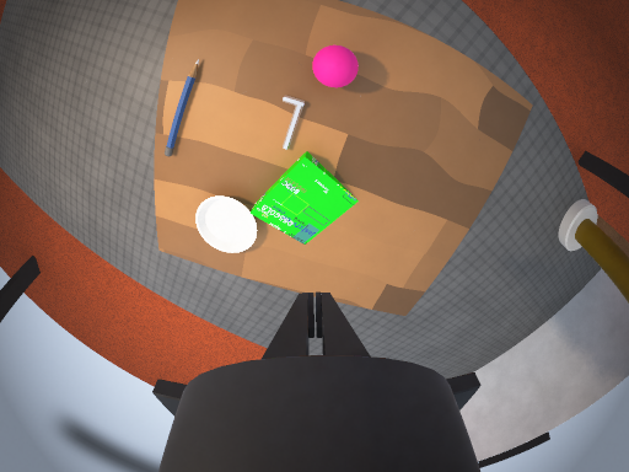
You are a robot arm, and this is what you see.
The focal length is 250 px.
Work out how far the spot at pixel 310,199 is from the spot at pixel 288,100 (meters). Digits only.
0.107
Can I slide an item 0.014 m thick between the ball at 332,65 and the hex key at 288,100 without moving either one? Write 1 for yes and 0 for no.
1
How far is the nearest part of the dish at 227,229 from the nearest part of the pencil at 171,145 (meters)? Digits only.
0.068
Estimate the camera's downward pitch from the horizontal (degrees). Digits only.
56
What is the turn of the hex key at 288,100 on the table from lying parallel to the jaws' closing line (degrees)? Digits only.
70
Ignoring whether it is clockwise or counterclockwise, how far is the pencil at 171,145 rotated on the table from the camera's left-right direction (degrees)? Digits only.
62
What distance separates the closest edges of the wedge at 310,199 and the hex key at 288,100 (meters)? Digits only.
0.015
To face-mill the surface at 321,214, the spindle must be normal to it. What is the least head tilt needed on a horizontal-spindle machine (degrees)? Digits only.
74
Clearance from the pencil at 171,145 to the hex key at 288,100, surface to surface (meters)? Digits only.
0.097
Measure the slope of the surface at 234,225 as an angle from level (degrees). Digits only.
0
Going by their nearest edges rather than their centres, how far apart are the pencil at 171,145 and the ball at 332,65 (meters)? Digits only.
0.117
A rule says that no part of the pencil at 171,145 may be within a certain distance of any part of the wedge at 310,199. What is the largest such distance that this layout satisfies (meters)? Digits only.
0.117
